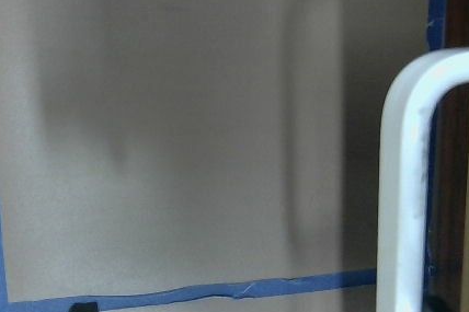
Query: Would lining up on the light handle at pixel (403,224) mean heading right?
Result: yep
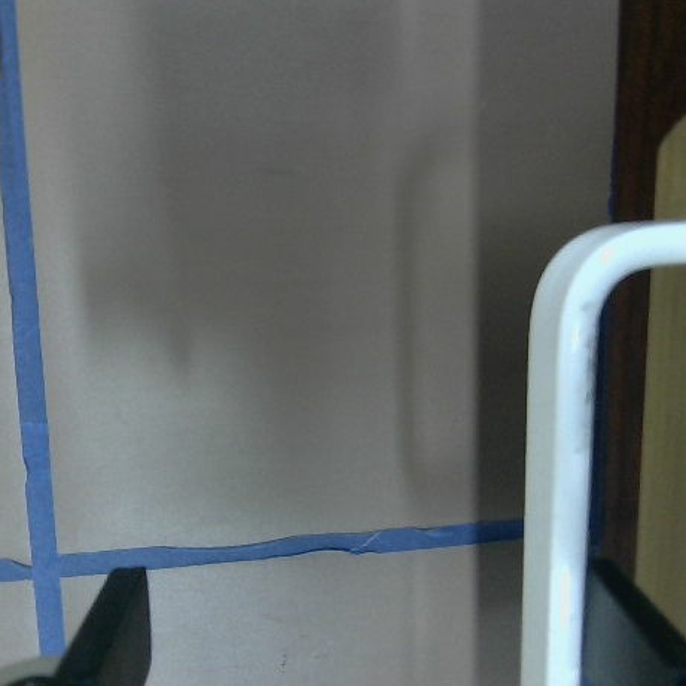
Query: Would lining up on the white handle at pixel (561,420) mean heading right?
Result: yep
